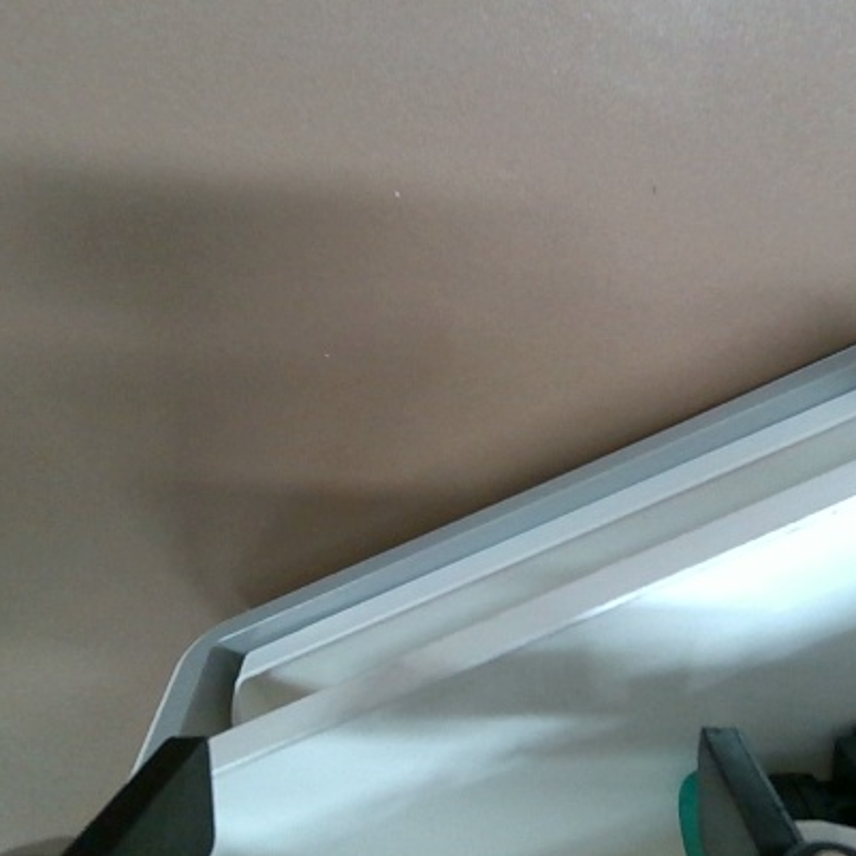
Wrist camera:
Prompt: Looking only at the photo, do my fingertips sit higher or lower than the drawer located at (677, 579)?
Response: lower

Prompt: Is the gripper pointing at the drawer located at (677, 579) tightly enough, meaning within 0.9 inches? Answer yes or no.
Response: no

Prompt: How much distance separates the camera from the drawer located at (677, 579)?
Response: ~6.6 inches

